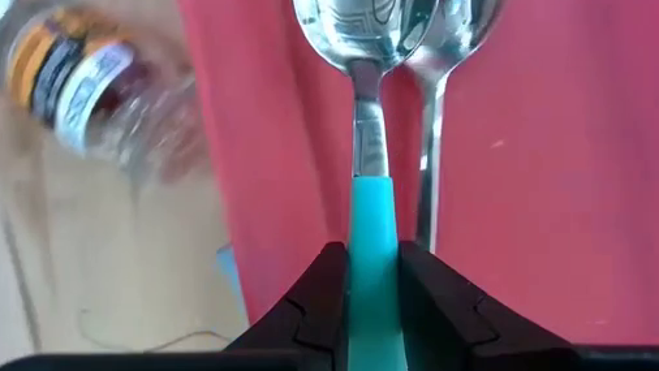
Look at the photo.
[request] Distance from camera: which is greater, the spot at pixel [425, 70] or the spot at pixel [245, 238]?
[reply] the spot at pixel [245, 238]
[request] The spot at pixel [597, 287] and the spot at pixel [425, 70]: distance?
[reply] around 95 mm
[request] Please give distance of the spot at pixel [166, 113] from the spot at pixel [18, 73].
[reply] around 41 mm
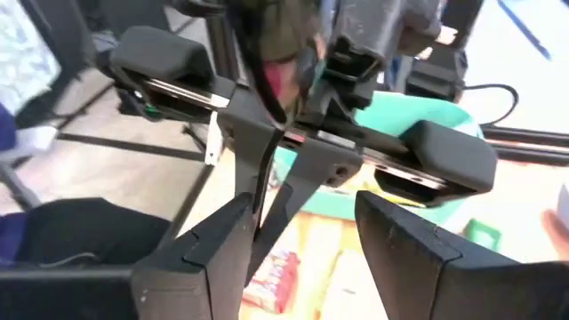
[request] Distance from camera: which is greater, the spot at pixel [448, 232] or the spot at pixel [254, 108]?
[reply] the spot at pixel [254, 108]
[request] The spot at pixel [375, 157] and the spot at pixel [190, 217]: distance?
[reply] around 367 mm
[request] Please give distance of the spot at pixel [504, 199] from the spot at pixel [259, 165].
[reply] around 480 mm
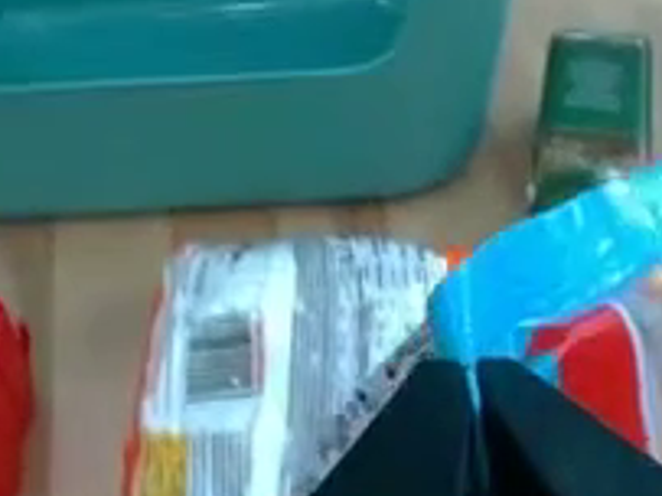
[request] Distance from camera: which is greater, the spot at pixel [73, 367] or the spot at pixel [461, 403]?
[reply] the spot at pixel [73, 367]
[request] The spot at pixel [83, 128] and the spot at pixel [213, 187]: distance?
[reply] around 56 mm
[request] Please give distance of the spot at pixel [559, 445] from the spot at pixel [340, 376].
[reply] around 234 mm
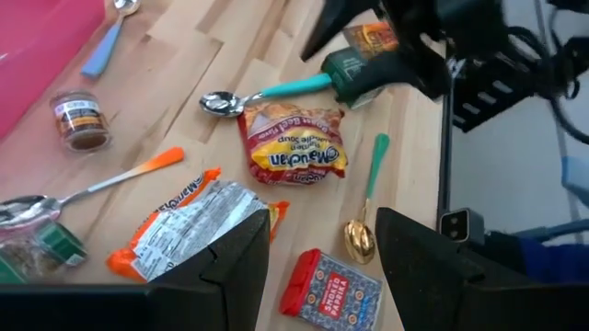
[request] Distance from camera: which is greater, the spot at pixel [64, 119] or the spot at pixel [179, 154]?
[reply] the spot at pixel [179, 154]
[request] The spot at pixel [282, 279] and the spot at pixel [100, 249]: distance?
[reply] around 174 mm
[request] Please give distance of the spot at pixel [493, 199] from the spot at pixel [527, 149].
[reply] around 568 mm
